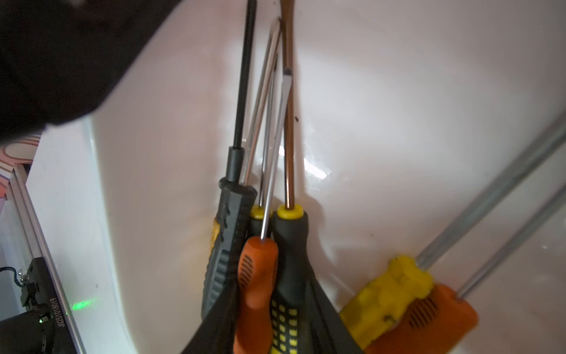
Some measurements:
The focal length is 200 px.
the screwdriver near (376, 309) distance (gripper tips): 4.6 cm.
